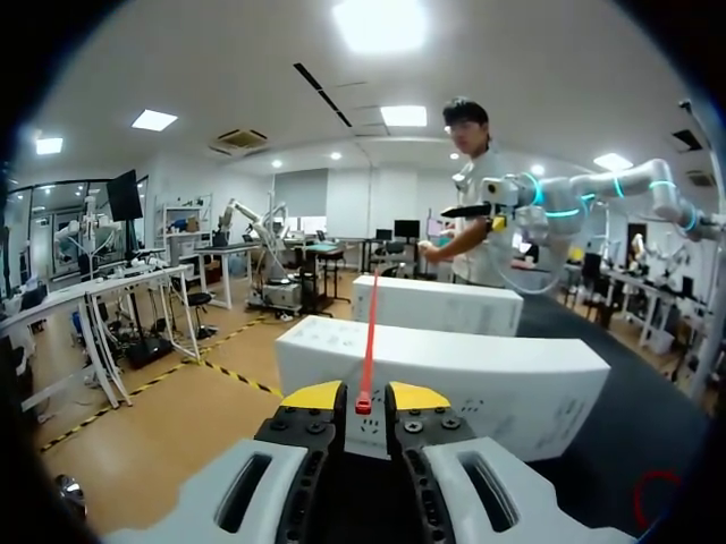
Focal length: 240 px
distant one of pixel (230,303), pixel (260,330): pixel (230,303)
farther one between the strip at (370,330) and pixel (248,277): pixel (248,277)
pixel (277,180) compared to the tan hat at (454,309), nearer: not in frame
